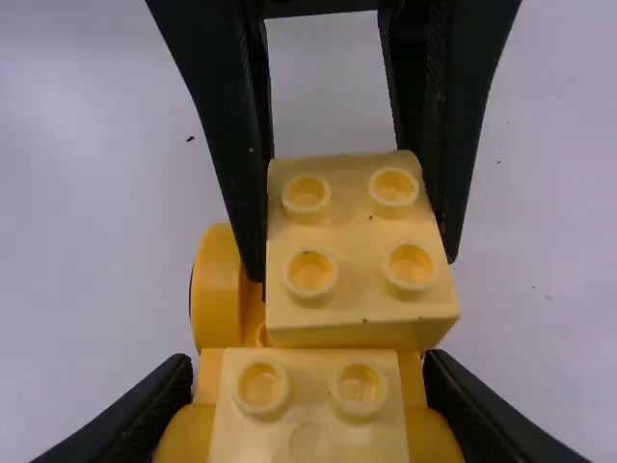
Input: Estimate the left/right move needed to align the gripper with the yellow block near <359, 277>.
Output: 0.8cm right
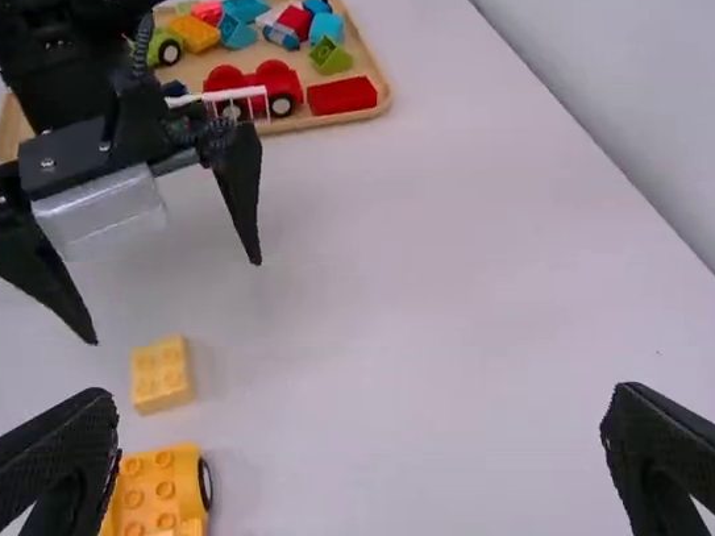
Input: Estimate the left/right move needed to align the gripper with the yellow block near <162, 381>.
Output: 12.3cm left
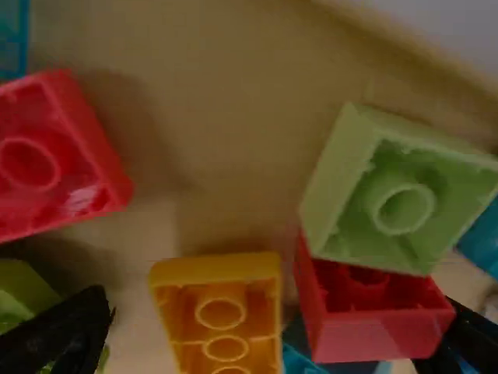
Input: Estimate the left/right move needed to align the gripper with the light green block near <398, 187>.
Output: 3.0cm right
